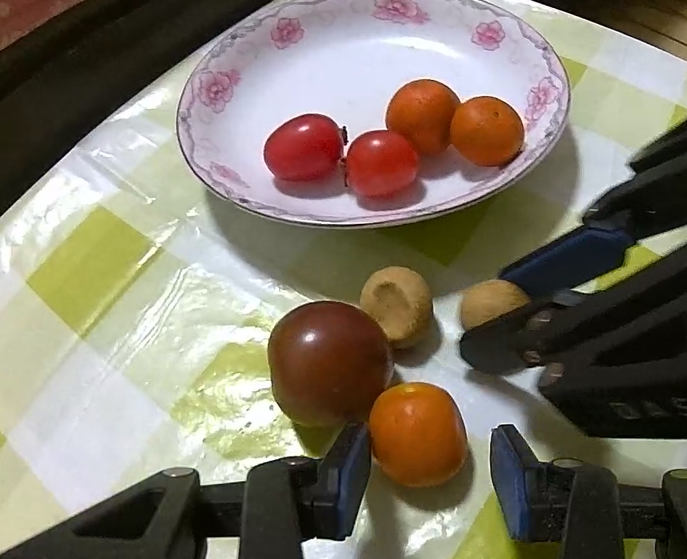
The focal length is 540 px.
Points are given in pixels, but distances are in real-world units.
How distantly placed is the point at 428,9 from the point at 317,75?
7.5 centimetres

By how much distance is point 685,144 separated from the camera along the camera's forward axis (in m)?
0.135

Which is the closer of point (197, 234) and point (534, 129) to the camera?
point (534, 129)

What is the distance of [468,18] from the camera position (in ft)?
0.887

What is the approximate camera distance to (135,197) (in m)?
0.256

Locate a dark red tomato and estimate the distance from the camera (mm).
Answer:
[329, 361], 160 mm

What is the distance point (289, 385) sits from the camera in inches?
6.29

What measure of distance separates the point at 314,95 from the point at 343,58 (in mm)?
34

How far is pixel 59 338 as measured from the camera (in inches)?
8.48

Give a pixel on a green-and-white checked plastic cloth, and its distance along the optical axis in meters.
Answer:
[85,270], 0.235 meters

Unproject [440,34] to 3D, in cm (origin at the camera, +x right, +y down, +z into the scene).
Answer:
(5.0, -13.9, 28.0)

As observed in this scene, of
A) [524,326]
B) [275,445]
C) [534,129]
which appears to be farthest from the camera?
[534,129]

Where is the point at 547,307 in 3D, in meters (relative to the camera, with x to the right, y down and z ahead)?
(0.054, 0.007, 0.135)

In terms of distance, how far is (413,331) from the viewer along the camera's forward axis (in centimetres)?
18.6

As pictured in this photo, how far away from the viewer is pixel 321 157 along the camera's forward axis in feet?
0.736

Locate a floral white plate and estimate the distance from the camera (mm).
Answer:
[352,46], 290 mm

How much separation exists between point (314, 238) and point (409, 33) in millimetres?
144

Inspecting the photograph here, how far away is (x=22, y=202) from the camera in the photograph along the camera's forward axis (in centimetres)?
26.3

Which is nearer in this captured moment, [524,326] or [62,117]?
[524,326]

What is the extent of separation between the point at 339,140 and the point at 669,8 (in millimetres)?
994
